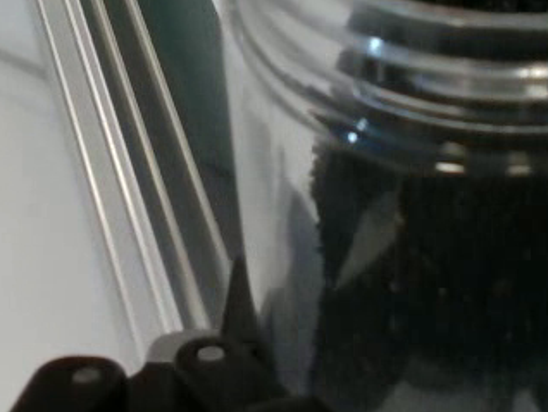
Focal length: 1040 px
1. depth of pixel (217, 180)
66.8cm
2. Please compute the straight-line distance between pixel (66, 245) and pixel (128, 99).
10.4cm
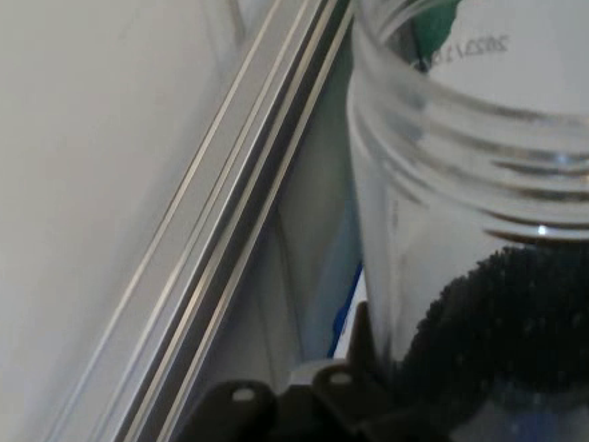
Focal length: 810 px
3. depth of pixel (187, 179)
60.8cm
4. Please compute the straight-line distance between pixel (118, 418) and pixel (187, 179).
18.6cm
